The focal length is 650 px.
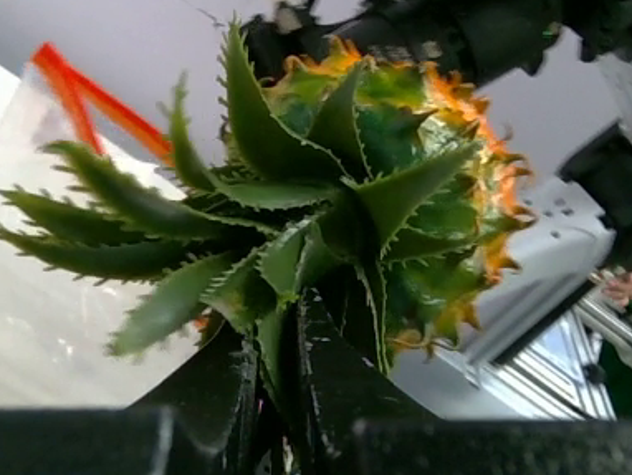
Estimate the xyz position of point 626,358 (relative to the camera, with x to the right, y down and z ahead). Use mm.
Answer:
(598, 231, 1278)

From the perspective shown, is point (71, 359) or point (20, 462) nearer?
point (20, 462)

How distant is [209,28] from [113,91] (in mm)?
140

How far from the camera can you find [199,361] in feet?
0.331

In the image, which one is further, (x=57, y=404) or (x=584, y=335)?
(x=584, y=335)

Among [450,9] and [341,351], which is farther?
[450,9]

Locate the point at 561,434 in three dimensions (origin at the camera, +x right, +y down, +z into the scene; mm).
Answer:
(13, 10, 35)

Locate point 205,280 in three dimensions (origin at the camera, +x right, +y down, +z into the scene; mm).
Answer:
(-21, 8, 120)

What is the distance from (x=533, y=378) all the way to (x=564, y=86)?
420 millimetres

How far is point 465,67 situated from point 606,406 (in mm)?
871

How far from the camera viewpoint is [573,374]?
1003 mm

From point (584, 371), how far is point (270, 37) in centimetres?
94.8

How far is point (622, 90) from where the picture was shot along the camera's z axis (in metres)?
0.402

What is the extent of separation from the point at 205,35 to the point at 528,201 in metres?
0.402

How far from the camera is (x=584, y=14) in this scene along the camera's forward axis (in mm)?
306

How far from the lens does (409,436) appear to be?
3.5 cm

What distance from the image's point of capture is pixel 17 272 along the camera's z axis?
1.589ft

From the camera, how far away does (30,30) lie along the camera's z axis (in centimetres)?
70.8

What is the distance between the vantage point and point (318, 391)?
89 millimetres

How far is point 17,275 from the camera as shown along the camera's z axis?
1.585 ft

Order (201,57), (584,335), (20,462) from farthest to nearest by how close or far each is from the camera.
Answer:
1. (584,335)
2. (201,57)
3. (20,462)

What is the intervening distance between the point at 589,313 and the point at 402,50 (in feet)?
3.661

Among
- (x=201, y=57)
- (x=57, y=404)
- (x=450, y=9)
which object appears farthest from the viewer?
(x=201, y=57)
